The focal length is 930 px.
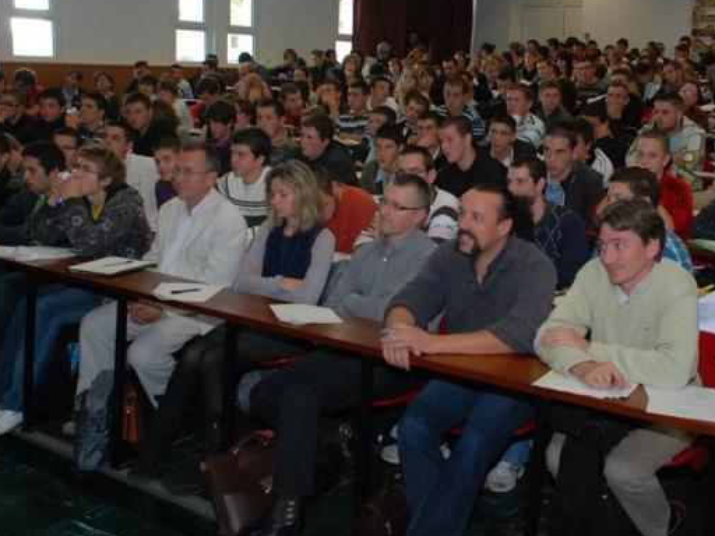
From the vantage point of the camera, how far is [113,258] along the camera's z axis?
12.8 feet

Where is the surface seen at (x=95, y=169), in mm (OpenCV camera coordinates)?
(-1162, -439, 4216)

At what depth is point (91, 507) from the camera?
353 centimetres

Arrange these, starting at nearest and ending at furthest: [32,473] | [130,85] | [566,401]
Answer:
[566,401] < [32,473] < [130,85]

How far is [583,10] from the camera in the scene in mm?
18204

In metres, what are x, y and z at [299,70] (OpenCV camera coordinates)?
(-0.74, -2.53, 11.92)

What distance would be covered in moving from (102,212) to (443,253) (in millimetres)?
1781

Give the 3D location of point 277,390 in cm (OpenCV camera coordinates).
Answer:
(-27, 41, 315)

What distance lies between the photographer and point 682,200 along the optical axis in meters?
4.79

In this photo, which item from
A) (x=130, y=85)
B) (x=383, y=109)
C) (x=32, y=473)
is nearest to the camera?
(x=32, y=473)

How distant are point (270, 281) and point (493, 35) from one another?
1677cm

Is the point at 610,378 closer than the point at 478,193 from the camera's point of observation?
Yes

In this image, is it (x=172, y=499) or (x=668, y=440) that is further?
(x=172, y=499)

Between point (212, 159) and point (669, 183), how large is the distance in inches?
93.5

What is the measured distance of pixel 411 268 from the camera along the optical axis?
348 cm

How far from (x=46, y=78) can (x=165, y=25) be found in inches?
86.4

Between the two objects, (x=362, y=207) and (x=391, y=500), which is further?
(x=362, y=207)

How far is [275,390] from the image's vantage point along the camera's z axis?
3154 millimetres

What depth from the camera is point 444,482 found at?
8.81 ft

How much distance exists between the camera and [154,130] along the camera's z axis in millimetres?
6957

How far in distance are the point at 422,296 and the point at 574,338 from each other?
0.61 m

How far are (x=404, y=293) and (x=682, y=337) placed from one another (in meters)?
0.95

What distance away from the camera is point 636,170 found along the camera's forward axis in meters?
3.69
